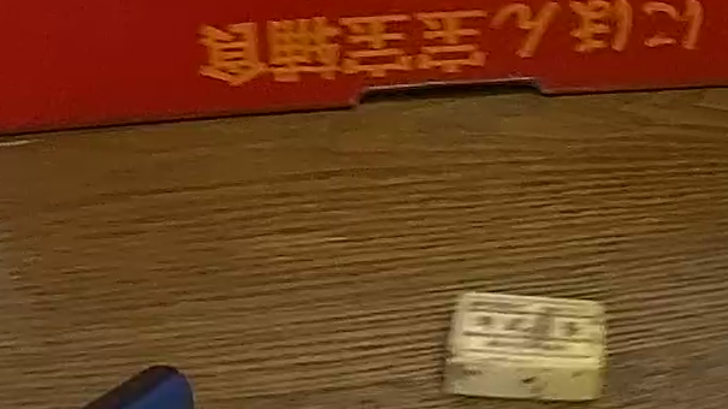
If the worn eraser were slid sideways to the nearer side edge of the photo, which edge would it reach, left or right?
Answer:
right
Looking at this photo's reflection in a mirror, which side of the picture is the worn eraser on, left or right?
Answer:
left
